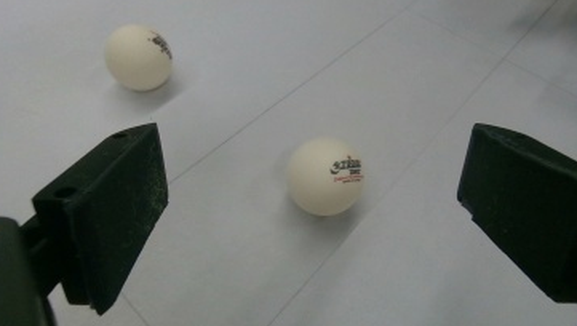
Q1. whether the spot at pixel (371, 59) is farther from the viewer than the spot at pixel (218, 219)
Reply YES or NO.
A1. YES

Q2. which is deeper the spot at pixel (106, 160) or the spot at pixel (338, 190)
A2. the spot at pixel (338, 190)

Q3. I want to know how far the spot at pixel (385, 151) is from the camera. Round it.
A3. 22 centimeters

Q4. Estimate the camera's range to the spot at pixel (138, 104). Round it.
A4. 22 centimeters

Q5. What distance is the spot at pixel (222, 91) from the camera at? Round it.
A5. 24 centimeters

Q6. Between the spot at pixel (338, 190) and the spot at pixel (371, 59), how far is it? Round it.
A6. 15 centimeters

